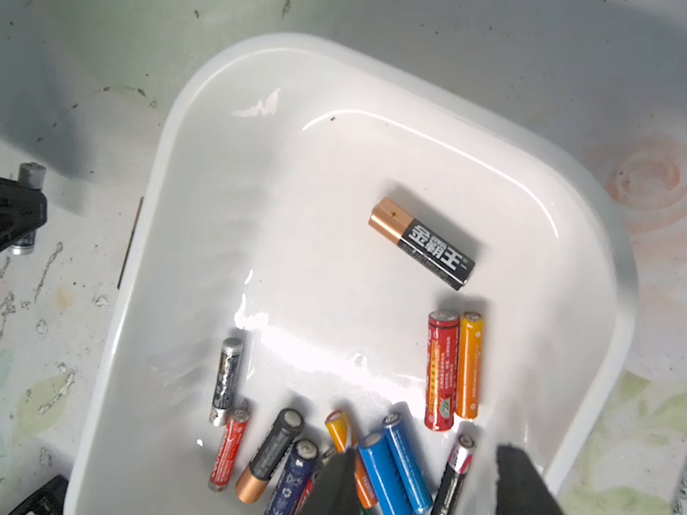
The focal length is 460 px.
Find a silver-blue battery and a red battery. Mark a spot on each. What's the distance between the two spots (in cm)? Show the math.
Silver-blue battery: pixel (411, 475), depth ≈ 22.0 cm
Red battery: pixel (442, 323), depth ≈ 20.5 cm
Difference across the image ≈ 7.2 cm
Depth difference = 22.0 − 20.5 = 1.5 cm
Total distance = √(difference across the image² + depth difference²) = √(7.2² + 1.5²) = 7.4 cm
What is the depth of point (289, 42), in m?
0.146
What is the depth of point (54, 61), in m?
0.252
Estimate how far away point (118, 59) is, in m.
0.243
